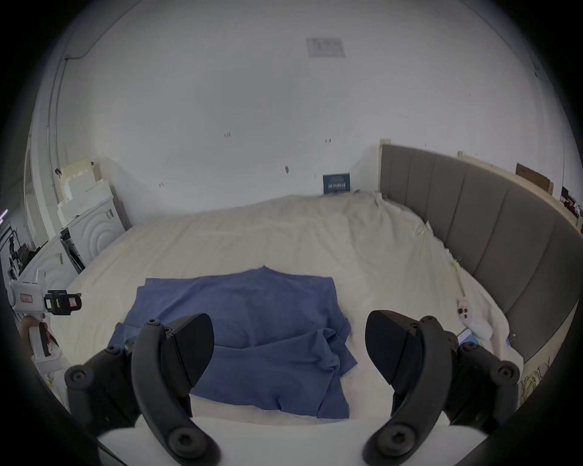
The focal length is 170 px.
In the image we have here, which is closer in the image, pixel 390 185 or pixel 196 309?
pixel 196 309

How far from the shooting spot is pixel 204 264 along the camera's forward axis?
56.7cm

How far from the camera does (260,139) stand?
940 millimetres

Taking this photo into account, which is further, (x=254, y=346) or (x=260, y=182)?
(x=260, y=182)

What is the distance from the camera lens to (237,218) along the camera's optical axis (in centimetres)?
88.8

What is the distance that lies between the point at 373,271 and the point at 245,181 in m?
0.941

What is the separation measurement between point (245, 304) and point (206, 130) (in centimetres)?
106.7

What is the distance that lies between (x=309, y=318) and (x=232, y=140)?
41.41 inches

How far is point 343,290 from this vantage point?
0.405 meters

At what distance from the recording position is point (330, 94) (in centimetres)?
78.8

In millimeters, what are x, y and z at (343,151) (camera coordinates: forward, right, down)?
(971, 323, -511)

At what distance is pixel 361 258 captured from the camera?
1.591 feet

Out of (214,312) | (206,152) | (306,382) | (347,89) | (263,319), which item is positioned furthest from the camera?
(206,152)

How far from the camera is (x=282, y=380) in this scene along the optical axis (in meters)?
0.244

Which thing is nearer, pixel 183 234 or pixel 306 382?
pixel 306 382

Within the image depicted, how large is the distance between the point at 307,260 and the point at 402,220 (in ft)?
1.438

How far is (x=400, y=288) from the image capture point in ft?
1.199

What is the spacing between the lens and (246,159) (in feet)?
3.280

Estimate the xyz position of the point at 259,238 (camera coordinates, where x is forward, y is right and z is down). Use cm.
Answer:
(66.9, -12.9, 2.1)

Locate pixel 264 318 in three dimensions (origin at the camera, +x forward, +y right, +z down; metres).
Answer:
(0.367, -0.063, 0.197)

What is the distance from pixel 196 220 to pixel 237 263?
608 mm

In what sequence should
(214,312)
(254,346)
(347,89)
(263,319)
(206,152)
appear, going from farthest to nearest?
(206,152) > (347,89) > (214,312) > (263,319) > (254,346)

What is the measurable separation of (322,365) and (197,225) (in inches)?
35.75
